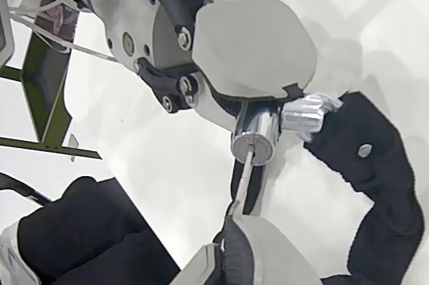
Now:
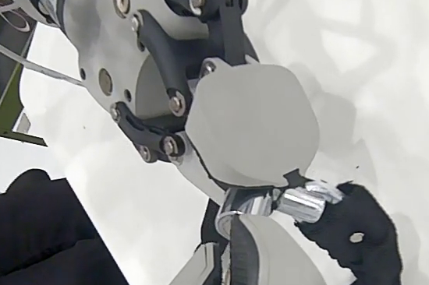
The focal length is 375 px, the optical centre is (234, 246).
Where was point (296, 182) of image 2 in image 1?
[295, 95]
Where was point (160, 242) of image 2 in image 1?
[196, 211]
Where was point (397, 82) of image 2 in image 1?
[397, 15]
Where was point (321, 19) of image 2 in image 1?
out of view
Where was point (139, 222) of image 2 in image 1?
[176, 196]
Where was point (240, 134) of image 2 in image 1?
[240, 52]
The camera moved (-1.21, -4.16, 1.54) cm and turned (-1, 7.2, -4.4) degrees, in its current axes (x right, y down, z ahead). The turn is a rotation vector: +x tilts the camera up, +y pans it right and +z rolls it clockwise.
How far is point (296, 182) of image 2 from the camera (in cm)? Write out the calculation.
Match in image 1: (295, 95)
Lens distortion: small
With the camera's turn undone = (295, 95) rotated by (1, -7.2, 4.4) degrees = (259, 93)
Parallax in y = 93 - 182 = -89 px
Pixels from centre = 93 - 246 = -153 px
Depth = (focal length * move down - pixels from centre * move ahead) / parallax = (375 * (-4.16) - (-153) * 1.54) / (-89) = (-1560 - (-235.62)) / (-89) = -1324.38 / (-89) = 14.9 cm
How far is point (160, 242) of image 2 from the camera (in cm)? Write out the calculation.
Match in image 1: (196, 211)
Lens distortion: small
With the camera's turn undone = (196, 211) rotated by (1, -7.2, 4.4) degrees = (151, 199)
Parallax in y = 199 - 242 = -43 px
Pixels from centre = 199 - 246 = -47 px
Depth = (focal length * move down - pixels from centre * move ahead) / parallax = (375 * (-4.16) - (-47) * 1.54) / (-43) = (-1560 - (-72.38)) / (-43) = -1487.62 / (-43) = 34.6 cm
